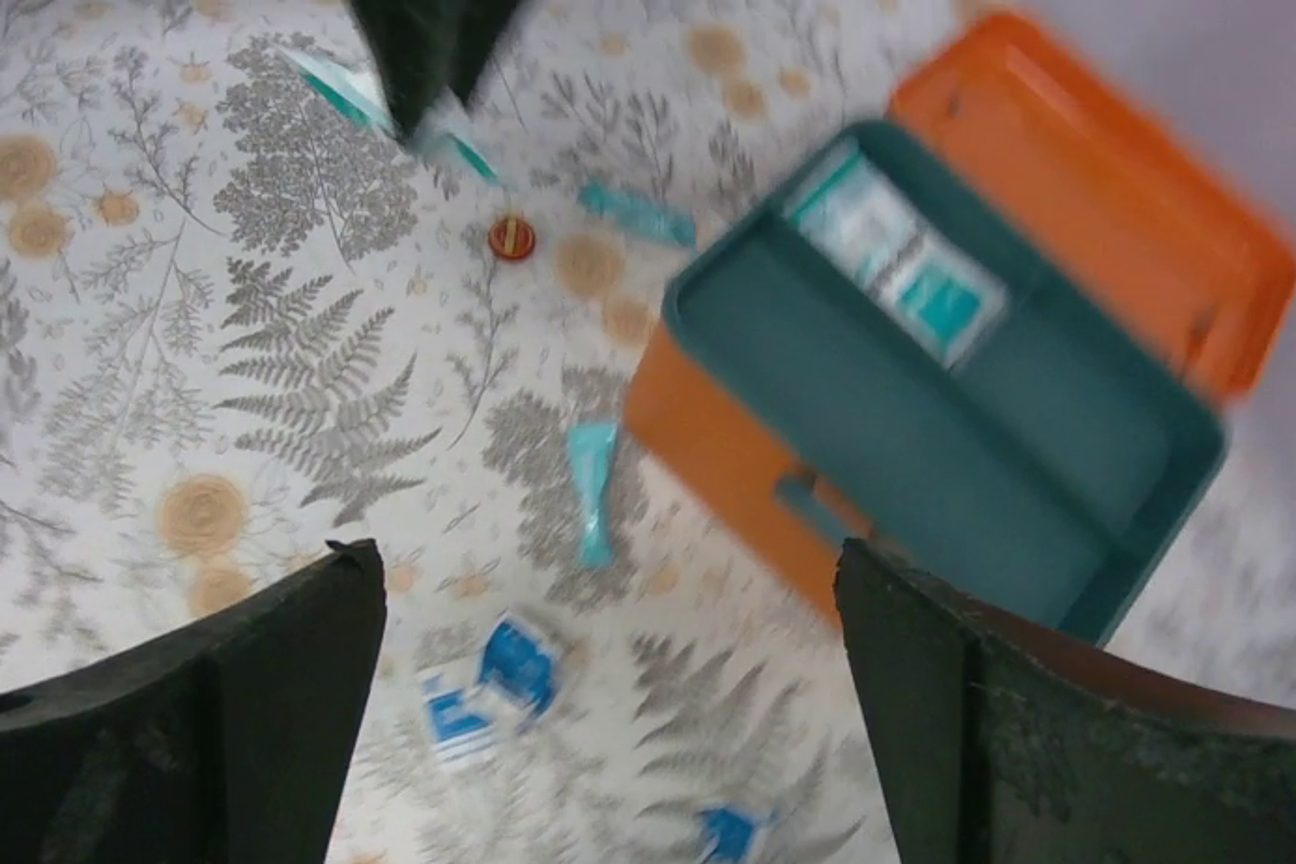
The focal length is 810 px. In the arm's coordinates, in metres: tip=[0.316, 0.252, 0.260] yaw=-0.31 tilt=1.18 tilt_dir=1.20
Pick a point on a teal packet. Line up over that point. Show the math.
Teal packet: pixel (591, 438)
Where the gripper would land: (535, 652)
Offset right in the picture ≈ 0.027 m
Offset up in the picture ≈ 0.109 m
Picture right, in the arm's axes = (cos(yaw), sin(yaw)) = (cos(-0.31), sin(-0.31)) = (0.952, -0.305)
Picture up, in the arm's axes = (-sin(yaw), cos(yaw)) = (0.305, 0.952)
Move = offset right * picture right + offset up * picture up = 0.027 * (0.952, -0.305) + 0.109 * (0.305, 0.952) = (0.059, 0.096) m
Target = tip + move = (0.316, 0.252) + (0.059, 0.096) = (0.375, 0.348) m
Distance to move = sqrt(0.059^2 + 0.096^2) = 0.113 m
Already lined up (within 0.02 m)? 0.113 >= 0.02, so no
